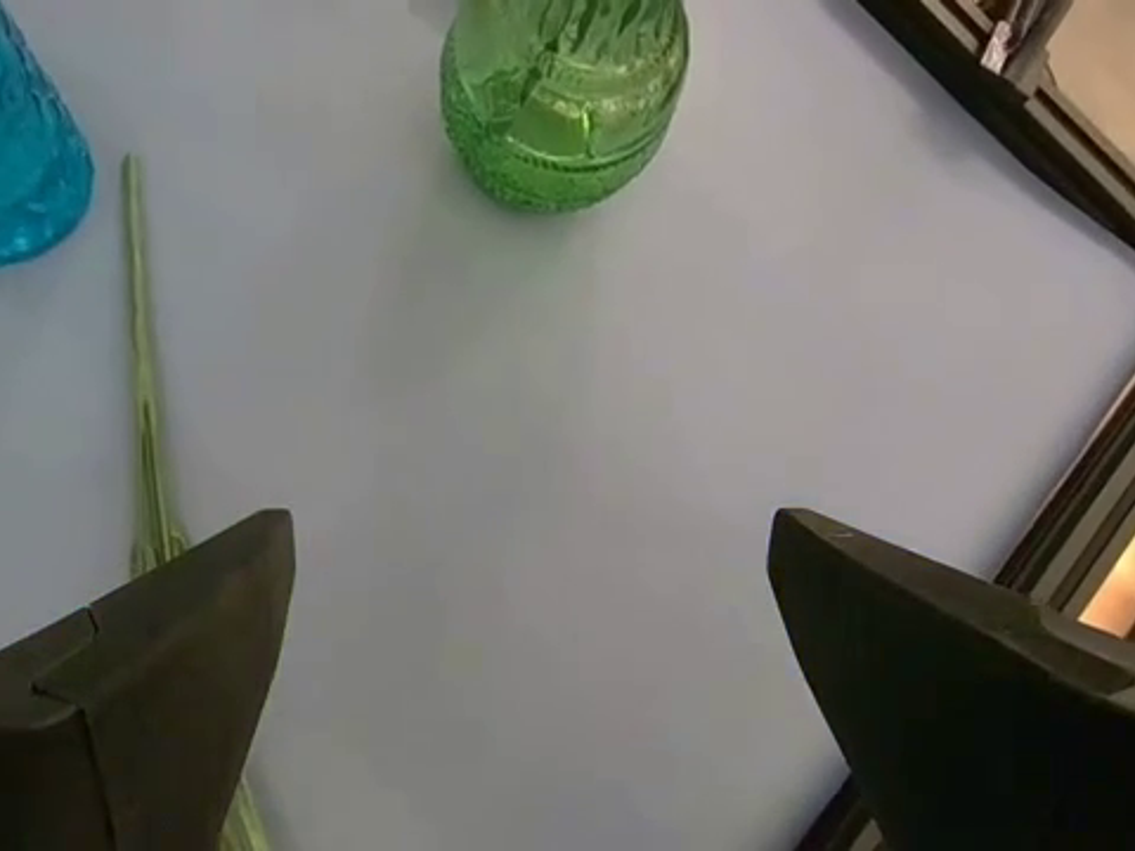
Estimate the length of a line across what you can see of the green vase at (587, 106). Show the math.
Physical size ≈ 7.1 cm
Edge pixels: (440, 106), (675, 106)
Size in the image = 675 − 440 = 235 px
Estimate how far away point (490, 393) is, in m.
0.264
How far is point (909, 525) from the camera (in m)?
0.280
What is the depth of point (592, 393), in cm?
27.0
